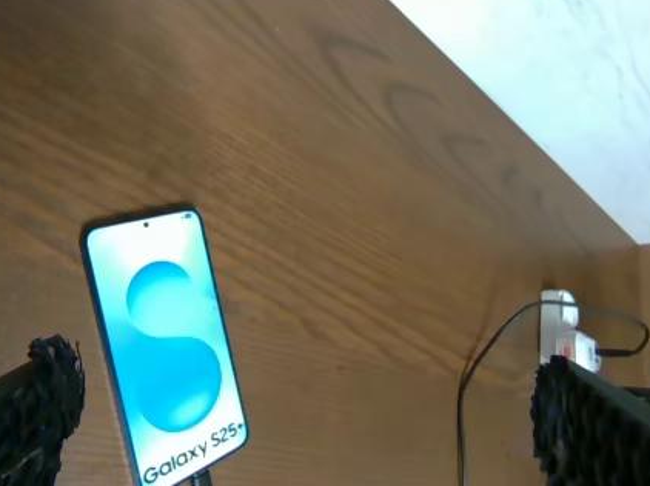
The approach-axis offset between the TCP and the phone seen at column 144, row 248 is 7 inches.
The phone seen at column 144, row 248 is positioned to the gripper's left.
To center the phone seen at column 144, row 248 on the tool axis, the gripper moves 4 inches left and 3 inches down.
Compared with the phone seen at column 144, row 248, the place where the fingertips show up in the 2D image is lower.
